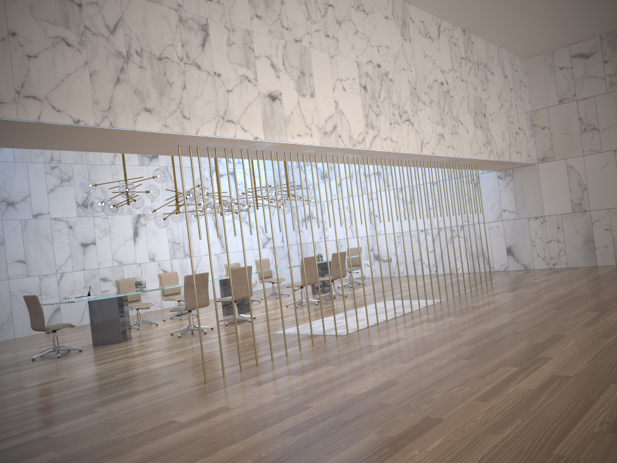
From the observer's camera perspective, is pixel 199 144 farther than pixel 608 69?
No

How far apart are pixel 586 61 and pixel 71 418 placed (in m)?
12.2

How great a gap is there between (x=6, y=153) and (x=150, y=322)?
4846 millimetres

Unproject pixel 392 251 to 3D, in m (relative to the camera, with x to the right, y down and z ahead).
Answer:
(2.42, 0.57, 15.68)

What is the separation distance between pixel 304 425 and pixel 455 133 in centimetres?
715

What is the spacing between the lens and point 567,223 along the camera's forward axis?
41.0ft

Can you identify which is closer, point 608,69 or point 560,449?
point 560,449

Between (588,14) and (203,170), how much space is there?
33.1ft

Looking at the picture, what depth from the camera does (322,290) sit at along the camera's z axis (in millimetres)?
13215

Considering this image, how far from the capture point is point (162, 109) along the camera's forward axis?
513cm

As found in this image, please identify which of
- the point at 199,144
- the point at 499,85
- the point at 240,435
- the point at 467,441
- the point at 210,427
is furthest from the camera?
the point at 499,85

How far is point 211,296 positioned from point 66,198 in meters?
4.77

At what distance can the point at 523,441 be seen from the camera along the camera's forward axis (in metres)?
3.20

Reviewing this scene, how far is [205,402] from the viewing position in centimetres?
482

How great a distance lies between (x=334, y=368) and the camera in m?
5.52

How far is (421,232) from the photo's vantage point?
15013 millimetres

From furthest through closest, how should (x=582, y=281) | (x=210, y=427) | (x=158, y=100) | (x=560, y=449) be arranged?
(x=582, y=281) > (x=158, y=100) > (x=210, y=427) > (x=560, y=449)

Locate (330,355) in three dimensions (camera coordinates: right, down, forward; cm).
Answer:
(25, 141, 618)

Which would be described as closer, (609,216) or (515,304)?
(515,304)

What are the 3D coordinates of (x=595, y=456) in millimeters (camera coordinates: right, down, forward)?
(1535, 1202, 2900)

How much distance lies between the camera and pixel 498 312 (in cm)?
767

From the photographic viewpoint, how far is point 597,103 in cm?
1194

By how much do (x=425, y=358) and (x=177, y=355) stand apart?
3437 millimetres
